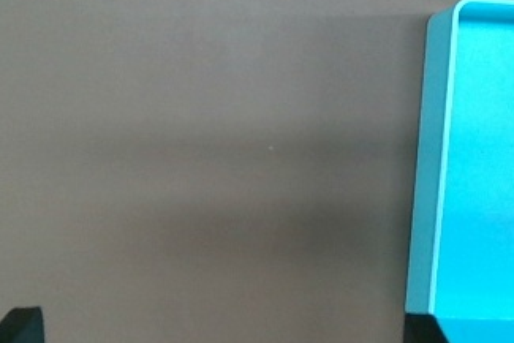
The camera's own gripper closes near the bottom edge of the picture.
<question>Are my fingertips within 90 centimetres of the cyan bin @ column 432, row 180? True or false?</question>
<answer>true</answer>
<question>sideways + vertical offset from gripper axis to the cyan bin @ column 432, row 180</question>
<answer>right 15.3 centimetres / down 4.6 centimetres</answer>
